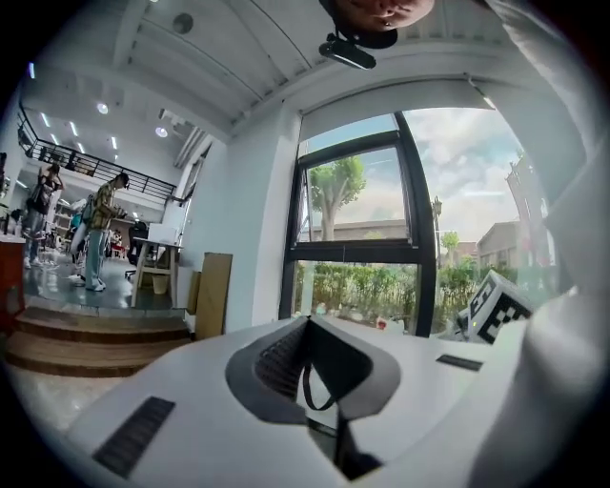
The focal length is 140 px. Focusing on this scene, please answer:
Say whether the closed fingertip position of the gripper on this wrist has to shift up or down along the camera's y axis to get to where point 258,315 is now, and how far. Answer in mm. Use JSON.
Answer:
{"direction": "down", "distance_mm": 392}

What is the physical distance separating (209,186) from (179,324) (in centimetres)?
181.2

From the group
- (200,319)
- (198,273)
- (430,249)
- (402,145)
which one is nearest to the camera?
(430,249)

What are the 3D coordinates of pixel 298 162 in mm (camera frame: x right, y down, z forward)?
(-54, -749, 1187)

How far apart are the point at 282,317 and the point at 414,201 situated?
3.774ft

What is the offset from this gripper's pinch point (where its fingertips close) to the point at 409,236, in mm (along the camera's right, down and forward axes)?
(564, -100, 574)

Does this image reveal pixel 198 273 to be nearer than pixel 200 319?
No

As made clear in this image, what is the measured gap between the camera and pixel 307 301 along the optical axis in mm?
1151

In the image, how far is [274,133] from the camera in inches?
42.00

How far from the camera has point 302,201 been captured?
1.182 m

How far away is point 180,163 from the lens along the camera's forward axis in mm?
4780

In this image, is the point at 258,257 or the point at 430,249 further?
the point at 258,257

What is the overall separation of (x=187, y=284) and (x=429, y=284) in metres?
2.169

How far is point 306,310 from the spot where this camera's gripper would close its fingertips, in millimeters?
1149

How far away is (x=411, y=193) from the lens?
681 mm

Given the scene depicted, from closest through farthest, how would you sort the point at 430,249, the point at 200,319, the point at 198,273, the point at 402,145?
the point at 430,249
the point at 402,145
the point at 200,319
the point at 198,273

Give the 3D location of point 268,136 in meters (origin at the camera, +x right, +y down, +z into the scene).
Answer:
(-0.334, -0.998, 1.111)

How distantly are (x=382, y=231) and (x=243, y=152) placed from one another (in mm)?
1552

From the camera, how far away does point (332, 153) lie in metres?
1.047

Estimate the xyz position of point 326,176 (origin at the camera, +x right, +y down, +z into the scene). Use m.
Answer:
(0.179, -0.567, 1.110)

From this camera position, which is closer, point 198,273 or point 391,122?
point 391,122

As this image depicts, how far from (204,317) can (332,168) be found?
176.4cm

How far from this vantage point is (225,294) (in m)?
1.004

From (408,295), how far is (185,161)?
820.6 cm

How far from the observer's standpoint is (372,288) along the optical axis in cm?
87.1

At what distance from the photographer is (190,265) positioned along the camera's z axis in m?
1.647

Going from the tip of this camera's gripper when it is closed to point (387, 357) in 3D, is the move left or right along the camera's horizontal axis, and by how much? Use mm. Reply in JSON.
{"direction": "right", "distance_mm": 29}
